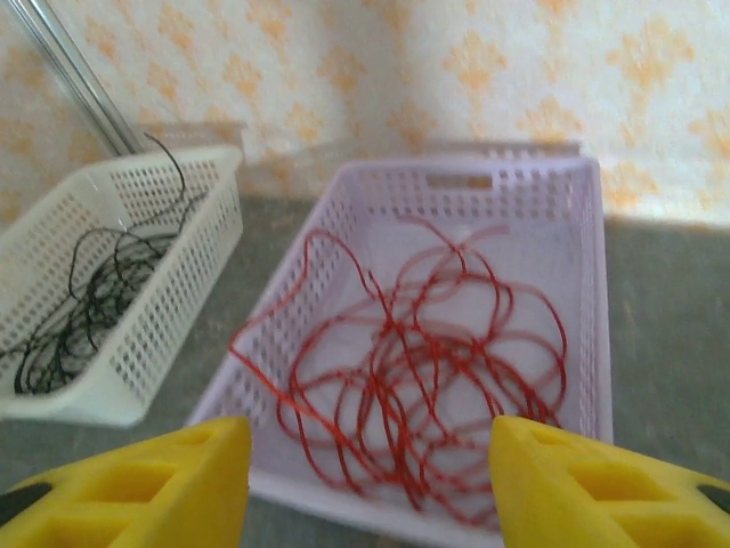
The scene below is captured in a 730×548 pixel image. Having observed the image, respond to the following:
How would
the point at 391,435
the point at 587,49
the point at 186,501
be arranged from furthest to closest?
the point at 587,49, the point at 391,435, the point at 186,501

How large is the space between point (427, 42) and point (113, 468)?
1.434 feet

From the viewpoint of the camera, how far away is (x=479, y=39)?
15.61 inches

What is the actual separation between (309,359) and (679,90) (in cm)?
38.4

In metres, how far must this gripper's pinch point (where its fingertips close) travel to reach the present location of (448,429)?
0.26

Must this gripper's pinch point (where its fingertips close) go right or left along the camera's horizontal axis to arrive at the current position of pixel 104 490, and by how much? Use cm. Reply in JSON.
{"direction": "left", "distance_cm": 4.1}

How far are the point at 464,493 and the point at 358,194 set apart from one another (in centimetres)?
31.8

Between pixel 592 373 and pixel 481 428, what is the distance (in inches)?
3.66

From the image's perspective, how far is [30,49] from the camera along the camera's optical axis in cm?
60.0

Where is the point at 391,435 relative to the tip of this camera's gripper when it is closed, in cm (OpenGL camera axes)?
(1.7, -9.1, -24.7)

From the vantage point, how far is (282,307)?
0.38m

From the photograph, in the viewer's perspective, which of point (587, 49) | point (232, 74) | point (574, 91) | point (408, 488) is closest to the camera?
point (408, 488)

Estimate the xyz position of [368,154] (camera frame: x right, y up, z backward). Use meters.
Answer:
(-0.001, 0.140, -0.542)

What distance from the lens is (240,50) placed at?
514 millimetres

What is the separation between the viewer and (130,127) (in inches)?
27.68

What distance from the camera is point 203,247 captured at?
471mm

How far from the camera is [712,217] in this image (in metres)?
0.42

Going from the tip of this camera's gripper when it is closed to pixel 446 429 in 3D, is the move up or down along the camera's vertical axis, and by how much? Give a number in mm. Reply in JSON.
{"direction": "down", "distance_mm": 83}

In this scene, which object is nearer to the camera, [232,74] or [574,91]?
[574,91]

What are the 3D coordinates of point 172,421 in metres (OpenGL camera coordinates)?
(-0.178, -0.137, -0.400)

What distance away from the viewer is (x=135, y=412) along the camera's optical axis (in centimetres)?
39.2

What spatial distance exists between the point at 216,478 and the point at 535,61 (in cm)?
42.1

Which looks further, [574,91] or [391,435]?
[574,91]

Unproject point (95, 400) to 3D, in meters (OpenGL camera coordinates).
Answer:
(-0.212, -0.100, -0.342)

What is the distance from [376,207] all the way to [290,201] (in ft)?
0.53

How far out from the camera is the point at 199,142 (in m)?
0.66

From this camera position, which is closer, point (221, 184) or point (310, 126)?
point (221, 184)
